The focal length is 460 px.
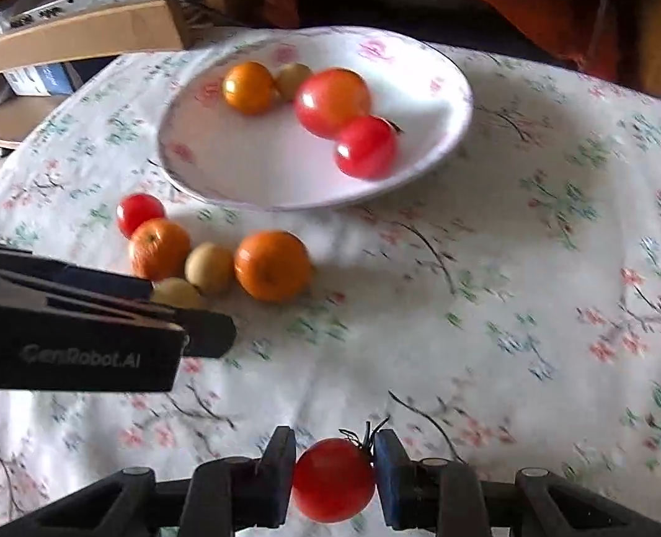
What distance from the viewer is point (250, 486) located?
3.59 inches

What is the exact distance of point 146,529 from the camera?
0.07 m

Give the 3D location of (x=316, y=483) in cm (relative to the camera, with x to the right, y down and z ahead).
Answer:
(-0.4, 6.1, 12.1)

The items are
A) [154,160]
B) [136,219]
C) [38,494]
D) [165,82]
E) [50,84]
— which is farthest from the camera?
[50,84]

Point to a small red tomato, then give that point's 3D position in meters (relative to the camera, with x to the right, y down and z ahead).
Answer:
(329,494), at (0.000, 0.064, 0.120)

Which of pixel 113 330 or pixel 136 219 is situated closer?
pixel 113 330

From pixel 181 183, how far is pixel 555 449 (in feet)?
0.70

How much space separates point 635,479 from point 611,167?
180mm

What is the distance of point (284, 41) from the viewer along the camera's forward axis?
0.31m

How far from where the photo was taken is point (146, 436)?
18.7 cm

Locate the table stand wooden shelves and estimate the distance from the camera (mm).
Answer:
(50, 44), 422 mm

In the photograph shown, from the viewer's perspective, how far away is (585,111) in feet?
0.88

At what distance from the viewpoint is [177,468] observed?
0.583 feet

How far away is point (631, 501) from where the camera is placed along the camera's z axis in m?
0.14

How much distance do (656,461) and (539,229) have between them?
12.7cm

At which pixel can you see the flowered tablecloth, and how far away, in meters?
(577, 274), 0.202 meters

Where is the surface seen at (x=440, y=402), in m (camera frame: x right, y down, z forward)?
(0.045, 0.054, 0.180)

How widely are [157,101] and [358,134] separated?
196 millimetres

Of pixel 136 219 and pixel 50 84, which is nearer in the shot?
pixel 136 219

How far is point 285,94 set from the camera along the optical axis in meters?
0.29
